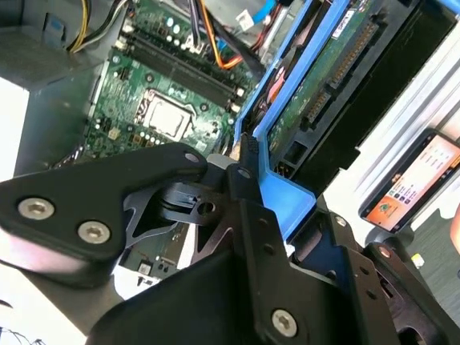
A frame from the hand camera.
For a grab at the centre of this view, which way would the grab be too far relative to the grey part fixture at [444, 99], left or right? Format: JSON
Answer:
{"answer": "left"}
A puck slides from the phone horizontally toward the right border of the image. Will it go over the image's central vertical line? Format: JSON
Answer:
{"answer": "no"}
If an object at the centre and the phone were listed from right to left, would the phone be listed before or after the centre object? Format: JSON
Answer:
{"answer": "before"}
